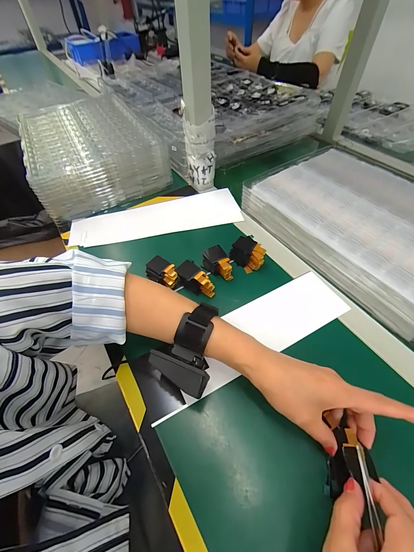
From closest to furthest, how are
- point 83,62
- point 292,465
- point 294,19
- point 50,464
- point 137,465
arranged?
point 50,464 < point 292,465 < point 137,465 < point 294,19 < point 83,62

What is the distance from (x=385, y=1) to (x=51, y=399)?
35.35 inches

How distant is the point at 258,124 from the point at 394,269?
472mm

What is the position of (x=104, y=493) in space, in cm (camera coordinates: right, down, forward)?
(-12.5, 26.3, 29.4)

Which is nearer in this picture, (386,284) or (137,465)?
(386,284)

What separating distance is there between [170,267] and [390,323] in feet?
1.08

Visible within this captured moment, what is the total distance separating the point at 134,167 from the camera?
1.634 feet

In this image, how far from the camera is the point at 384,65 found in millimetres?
1067

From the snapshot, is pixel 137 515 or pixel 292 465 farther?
pixel 137 515

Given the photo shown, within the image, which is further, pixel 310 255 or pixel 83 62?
pixel 83 62

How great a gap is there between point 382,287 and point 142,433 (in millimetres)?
354

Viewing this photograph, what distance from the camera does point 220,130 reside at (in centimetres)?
57.8

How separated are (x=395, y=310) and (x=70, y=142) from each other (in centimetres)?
68.8

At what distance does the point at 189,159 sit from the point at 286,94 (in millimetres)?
418

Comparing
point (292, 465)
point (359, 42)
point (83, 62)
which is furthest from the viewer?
point (83, 62)

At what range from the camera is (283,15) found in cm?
113.6

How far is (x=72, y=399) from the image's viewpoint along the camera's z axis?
1.059 ft

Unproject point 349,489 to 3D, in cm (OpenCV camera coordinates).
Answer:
(12.2, 18.5, 21.0)

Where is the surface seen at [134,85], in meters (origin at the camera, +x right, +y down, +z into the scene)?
(-0.243, -0.639, 0.814)

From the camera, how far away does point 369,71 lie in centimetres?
105.9

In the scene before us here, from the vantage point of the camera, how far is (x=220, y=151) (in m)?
0.57

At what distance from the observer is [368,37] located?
523 millimetres

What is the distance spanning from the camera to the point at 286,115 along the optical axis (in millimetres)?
635
